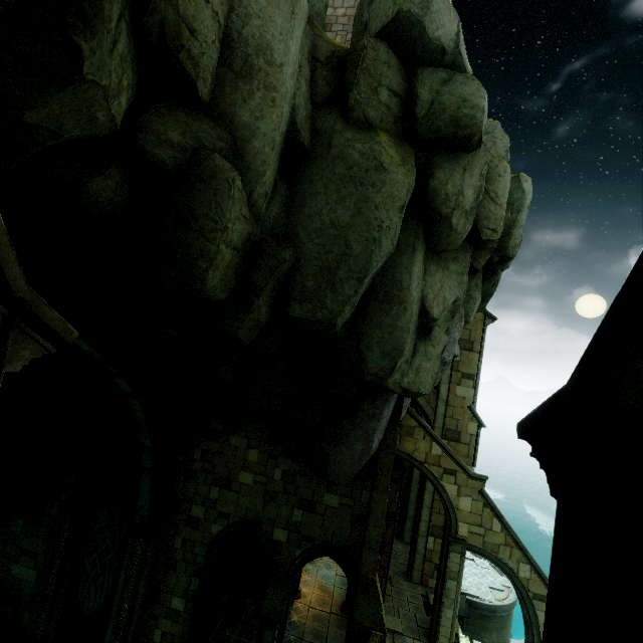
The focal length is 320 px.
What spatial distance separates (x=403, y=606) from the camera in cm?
1600

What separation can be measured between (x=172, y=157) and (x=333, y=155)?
13.3 feet

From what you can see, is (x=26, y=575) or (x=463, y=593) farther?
(x=463, y=593)

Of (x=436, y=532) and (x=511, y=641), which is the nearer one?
(x=436, y=532)

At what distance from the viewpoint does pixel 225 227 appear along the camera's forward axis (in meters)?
6.08

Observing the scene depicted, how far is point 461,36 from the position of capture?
28.3 feet

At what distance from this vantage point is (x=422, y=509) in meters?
18.4

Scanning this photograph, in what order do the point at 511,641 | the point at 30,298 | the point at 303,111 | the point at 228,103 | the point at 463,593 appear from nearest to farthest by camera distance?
the point at 30,298 < the point at 228,103 < the point at 303,111 < the point at 463,593 < the point at 511,641

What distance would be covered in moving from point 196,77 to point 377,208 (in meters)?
4.61

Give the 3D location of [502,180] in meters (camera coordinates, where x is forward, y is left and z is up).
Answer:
(10.27, -5.79, 4.51)

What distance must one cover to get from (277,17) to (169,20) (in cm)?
275

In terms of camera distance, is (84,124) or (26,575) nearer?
(84,124)

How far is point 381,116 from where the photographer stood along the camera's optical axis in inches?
333

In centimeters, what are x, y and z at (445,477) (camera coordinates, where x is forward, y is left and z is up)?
(1465, -565, -712)

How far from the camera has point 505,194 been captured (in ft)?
34.3

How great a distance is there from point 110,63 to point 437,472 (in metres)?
16.8

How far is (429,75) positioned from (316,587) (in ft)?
70.8

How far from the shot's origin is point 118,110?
4562mm

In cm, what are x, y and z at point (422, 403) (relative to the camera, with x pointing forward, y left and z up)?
(1917, -602, -488)

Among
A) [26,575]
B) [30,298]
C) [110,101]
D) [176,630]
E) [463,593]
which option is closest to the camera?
[30,298]

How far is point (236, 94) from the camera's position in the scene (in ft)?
20.9

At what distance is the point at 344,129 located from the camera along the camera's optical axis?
8094 mm

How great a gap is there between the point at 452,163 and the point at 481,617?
22.9 meters
